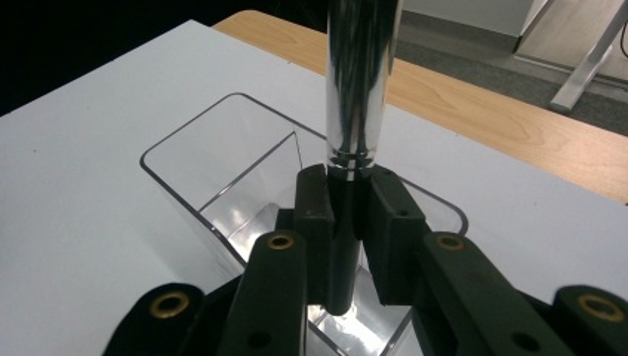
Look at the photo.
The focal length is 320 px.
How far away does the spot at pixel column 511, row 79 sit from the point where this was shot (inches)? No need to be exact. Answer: 54 inches
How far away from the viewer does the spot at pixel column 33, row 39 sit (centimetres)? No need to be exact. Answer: 49 centimetres
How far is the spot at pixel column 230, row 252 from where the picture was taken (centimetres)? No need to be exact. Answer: 12 centimetres
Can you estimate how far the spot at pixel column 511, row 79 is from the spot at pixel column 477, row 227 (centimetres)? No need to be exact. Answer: 143 centimetres
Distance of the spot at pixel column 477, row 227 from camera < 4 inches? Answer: no
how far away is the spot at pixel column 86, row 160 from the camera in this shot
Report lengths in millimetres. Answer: 295 millimetres
